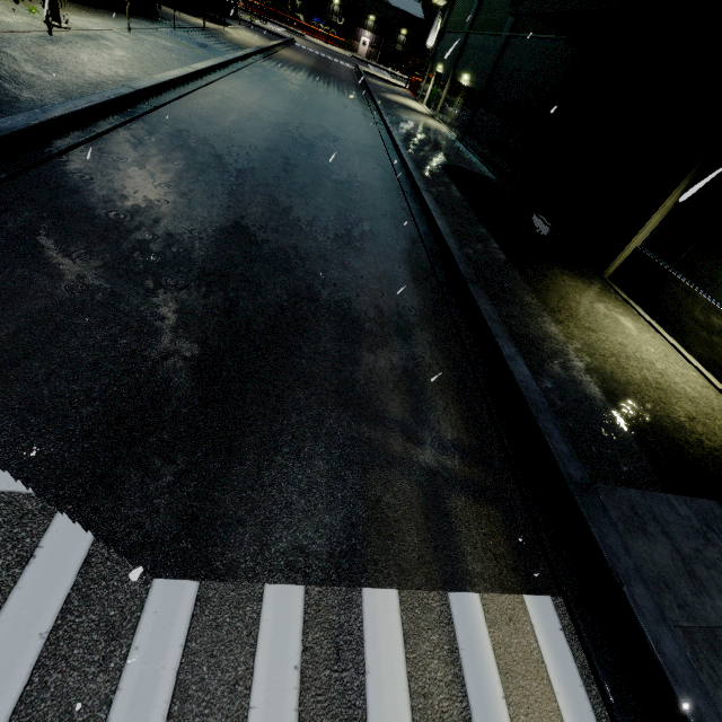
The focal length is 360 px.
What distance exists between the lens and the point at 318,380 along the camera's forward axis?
4012 millimetres

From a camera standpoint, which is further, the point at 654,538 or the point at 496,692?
the point at 654,538

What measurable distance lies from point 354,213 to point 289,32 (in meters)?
59.6

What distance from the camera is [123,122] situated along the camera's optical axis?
7430 millimetres

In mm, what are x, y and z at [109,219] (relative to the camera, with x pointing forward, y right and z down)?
(4945, -3439, -1939)

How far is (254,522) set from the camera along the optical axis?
2.73 meters

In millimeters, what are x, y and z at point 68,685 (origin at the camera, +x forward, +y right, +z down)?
(1877, -1522, 1686)

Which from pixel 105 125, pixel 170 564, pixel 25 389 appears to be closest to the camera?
pixel 170 564

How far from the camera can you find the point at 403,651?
2.45 meters

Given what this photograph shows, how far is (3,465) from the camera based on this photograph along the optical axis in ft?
8.16

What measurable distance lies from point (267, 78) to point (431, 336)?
1841 cm

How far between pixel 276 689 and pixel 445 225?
8619mm

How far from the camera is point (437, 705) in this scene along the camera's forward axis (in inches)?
90.4

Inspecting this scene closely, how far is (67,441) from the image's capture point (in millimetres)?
2725

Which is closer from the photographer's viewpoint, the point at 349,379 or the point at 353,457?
the point at 353,457

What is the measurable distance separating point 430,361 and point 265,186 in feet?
17.5

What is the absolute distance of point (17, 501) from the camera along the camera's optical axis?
237 cm

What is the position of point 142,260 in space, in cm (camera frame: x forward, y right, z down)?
(454, -275, -127)

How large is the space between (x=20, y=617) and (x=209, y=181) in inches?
272

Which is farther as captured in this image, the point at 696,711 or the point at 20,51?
the point at 20,51

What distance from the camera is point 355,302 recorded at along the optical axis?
5.41 metres

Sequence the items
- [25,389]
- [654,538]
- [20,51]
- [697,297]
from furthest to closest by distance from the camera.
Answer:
[20,51]
[697,297]
[654,538]
[25,389]

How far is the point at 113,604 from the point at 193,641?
0.53 meters
